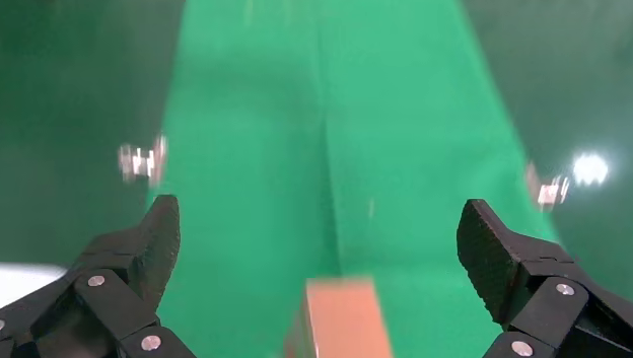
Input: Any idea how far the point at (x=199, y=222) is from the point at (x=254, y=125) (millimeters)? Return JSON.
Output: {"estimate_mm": 182}
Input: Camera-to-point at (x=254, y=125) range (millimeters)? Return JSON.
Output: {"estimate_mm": 680}
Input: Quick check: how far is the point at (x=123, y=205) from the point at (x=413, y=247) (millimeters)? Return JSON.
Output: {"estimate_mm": 394}
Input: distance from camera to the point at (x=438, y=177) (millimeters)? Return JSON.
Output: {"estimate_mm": 642}
